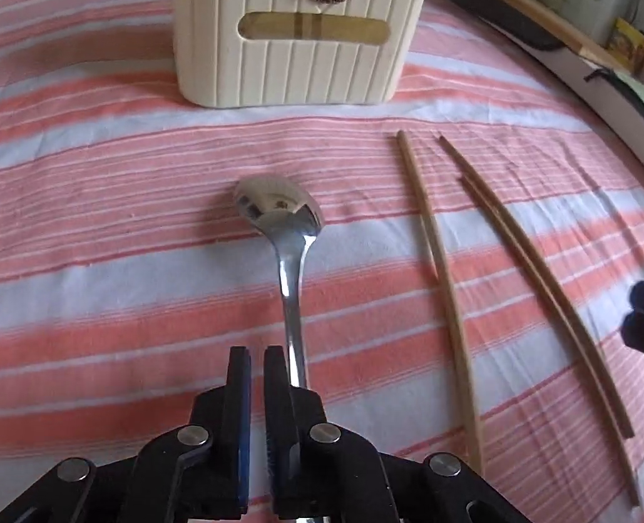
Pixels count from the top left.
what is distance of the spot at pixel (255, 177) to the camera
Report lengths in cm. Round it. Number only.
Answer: 18
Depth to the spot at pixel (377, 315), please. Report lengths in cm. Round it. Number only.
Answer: 16
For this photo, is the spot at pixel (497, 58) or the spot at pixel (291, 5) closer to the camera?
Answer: spot at pixel (291, 5)
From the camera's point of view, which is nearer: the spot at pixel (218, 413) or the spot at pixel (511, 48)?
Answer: spot at pixel (218, 413)
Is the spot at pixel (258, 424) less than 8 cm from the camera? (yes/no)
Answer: No.
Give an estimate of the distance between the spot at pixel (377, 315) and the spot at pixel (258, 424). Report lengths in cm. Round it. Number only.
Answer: 7
